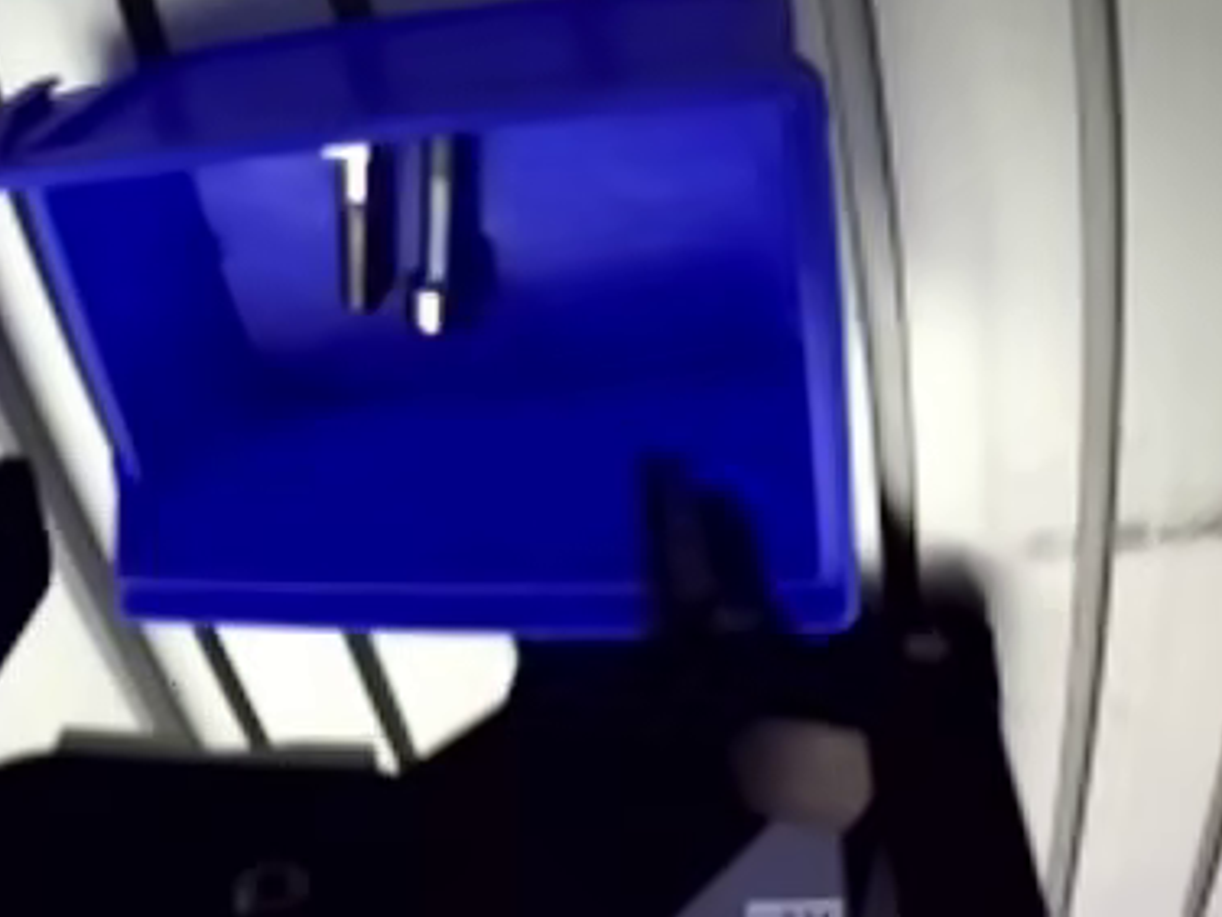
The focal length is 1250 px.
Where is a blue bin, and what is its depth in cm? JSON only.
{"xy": [381, 473], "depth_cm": 26.8}
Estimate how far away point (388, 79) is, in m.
0.210
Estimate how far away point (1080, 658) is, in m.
0.311
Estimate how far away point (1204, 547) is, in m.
0.279
